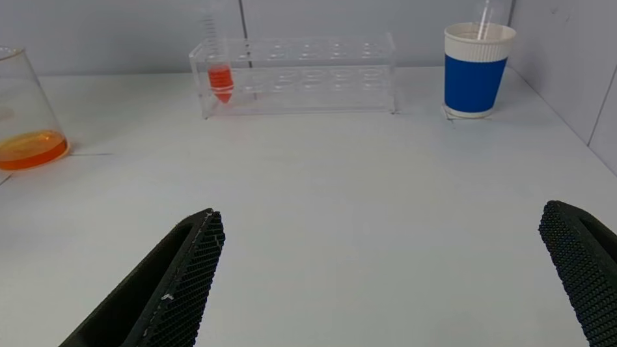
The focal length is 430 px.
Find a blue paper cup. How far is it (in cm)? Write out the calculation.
Location: (474, 56)
Edge pixels: (479, 117), (480, 40)
Size in pixels = √((480 - 479)² + (117 - 40)²) = 77 px
True size ≈ 8.8 cm
Depth = focal length × true size / size in pixels = 430 × 8.8 / 77 = 49.1 cm
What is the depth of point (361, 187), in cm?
39.4
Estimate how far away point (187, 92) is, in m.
0.59
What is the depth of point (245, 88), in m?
0.53
